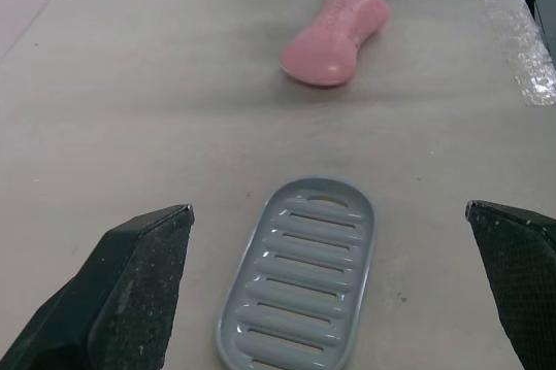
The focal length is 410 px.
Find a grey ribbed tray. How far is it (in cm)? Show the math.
Position in the image: (287, 325)
Edge pixels: (241, 261), (359, 308)
Apparent span = sqrt((359 - 241)^2 + (308 - 261)^2) = 127 px
Actual span: about 5.7 cm
Depth = focal length * actual span / apparent span = 410 * 5.7 / 127 = 18.4 cm
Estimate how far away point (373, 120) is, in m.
0.239
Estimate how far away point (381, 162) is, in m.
0.220
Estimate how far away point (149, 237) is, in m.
0.074
